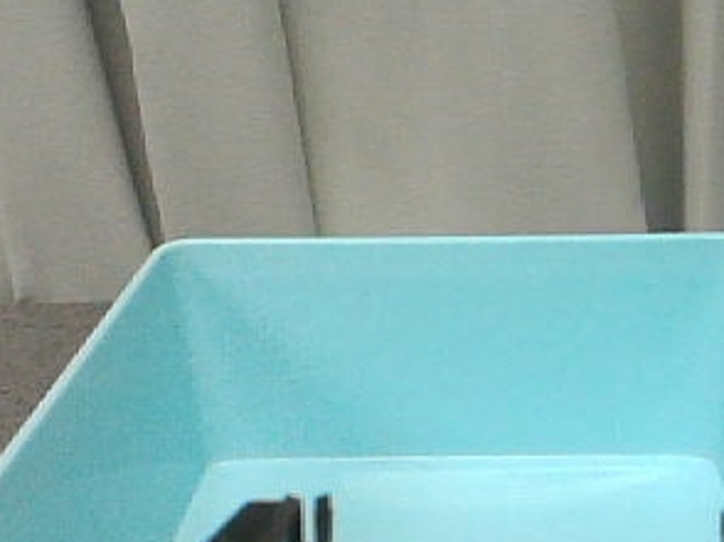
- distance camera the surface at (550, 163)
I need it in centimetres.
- 65.6 cm
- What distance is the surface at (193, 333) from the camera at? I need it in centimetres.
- 50.8 cm
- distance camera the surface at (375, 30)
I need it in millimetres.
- 652 mm
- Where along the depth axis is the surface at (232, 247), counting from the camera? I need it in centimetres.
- 49.5 cm
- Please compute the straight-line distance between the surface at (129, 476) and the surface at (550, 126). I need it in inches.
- 12.4 in
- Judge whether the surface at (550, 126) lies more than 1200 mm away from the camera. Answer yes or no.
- No
